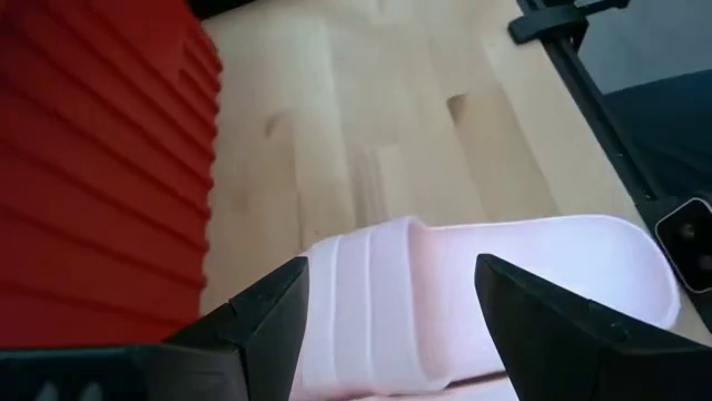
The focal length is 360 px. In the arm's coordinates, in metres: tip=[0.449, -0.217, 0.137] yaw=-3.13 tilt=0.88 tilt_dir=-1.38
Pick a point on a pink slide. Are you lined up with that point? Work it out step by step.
Pink slide: pixel (398, 341)
Where the gripper would land if lowered vertically: (416, 327)
Offset right in the picture ≈ -0.010 m
Offset up in the picture ≈ -0.007 m
Picture right, in the arm's axes = (cos(yaw), sin(yaw)) = (cos(-3.13), sin(-3.13)) = (-1.000, -0.012)
Picture up, in the arm's axes = (-sin(yaw), cos(yaw)) = (0.012, -1.000)
Move = offset right · picture right + offset up · picture up = -0.010 · (-1.000, -0.012) + (-0.007) · (0.012, -1.000) = (0.010, 0.007) m
New position = tip + move = (0.449, -0.217) + (0.010, 0.007) = (0.459, -0.210) m
Length of the move = √(0.010² + 0.007²) = 0.012 m
Lined up (within 0.02 m)? 0.012 < 0.02, so yes
